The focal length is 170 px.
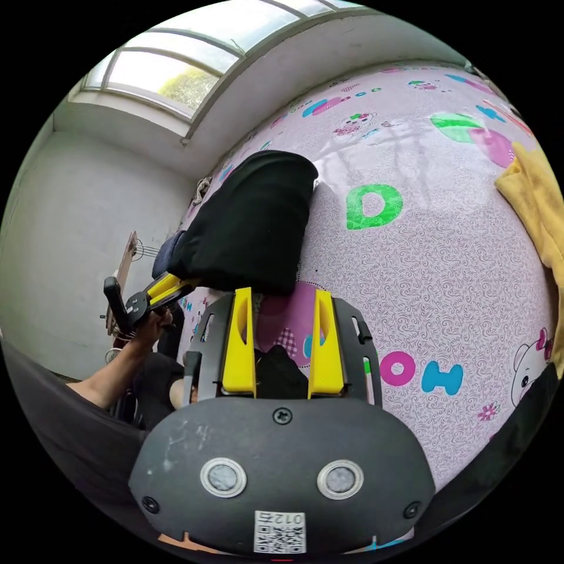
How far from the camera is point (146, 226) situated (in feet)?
9.09

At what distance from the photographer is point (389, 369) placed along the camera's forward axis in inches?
12.69

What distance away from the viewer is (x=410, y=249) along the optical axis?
35.8 centimetres

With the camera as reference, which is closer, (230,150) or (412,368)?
(412,368)

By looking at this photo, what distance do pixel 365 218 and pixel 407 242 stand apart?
16.2 cm

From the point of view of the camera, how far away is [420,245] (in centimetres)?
33.8

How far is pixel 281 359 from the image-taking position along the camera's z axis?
1.586ft

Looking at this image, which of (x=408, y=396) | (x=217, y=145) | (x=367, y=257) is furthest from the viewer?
(x=217, y=145)

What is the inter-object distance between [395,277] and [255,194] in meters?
0.48

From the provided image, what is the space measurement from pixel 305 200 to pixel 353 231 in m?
0.21

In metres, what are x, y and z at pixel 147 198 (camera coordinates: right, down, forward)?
(-3.096, -2.038, 2.672)

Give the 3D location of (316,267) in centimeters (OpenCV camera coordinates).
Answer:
(11.3, -6.9, 55.3)

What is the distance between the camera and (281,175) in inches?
20.09

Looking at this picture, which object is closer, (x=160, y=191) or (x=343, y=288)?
(x=343, y=288)

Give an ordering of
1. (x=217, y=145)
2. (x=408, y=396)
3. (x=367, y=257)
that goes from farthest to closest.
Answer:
(x=217, y=145)
(x=367, y=257)
(x=408, y=396)

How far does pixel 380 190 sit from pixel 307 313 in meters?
0.49

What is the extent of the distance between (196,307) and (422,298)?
130.6cm

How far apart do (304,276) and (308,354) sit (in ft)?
0.86

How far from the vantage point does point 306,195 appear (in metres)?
0.57

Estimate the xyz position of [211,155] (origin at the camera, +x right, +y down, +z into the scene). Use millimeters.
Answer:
(-1566, -2843, 2696)

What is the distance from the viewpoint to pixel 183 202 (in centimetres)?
333.5

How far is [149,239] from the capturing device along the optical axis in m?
2.86

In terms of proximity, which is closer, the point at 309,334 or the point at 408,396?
the point at 408,396
